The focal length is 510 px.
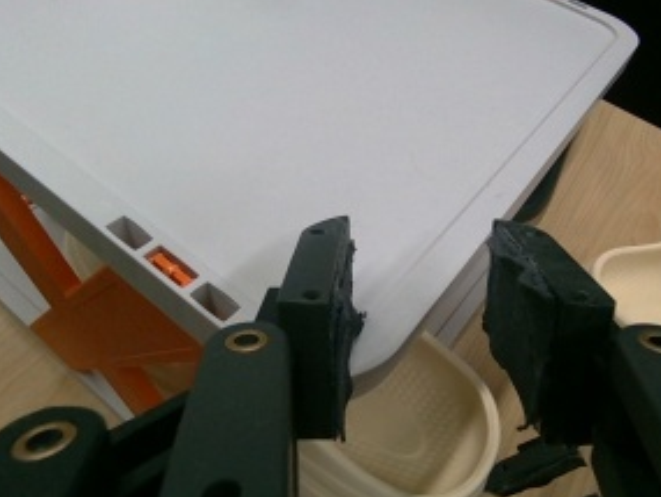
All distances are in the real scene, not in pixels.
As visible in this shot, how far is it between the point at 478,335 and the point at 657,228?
0.214m

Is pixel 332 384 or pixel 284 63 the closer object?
pixel 332 384

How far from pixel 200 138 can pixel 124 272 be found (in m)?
0.047

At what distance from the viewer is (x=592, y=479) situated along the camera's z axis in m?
0.259

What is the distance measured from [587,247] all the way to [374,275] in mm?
321

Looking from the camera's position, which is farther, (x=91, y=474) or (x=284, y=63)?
(x=284, y=63)

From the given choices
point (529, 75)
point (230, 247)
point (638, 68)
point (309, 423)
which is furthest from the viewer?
point (638, 68)

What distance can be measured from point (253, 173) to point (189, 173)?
17 millimetres

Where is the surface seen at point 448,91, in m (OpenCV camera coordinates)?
(0.042, -0.055, 0.176)

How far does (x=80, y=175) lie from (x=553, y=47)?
0.188 metres

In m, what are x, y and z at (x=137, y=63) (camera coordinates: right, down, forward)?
(-0.061, -0.059, 0.166)

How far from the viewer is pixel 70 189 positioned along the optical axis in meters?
0.122

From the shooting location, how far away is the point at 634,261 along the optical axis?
30.3 cm

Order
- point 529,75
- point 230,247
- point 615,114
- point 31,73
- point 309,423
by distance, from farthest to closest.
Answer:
point 615,114
point 529,75
point 31,73
point 230,247
point 309,423

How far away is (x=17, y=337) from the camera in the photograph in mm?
280

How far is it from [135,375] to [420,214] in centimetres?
12.8

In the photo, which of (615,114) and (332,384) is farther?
(615,114)

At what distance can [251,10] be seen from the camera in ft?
0.644

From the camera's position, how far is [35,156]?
12.8 cm

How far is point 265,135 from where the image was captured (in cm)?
14.9

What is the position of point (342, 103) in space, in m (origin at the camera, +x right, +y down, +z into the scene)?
(0.004, -0.047, 0.165)

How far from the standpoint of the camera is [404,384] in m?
0.231

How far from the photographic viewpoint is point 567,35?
0.712ft
